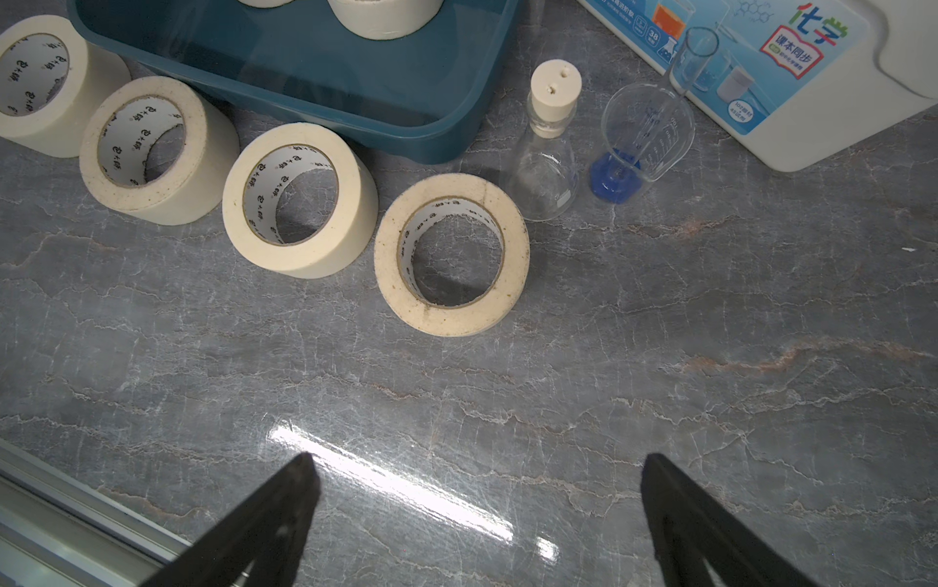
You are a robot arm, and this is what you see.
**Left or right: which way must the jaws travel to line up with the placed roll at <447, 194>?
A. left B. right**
A

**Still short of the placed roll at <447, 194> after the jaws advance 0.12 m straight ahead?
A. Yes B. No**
A

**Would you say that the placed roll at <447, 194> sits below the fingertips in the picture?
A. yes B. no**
B

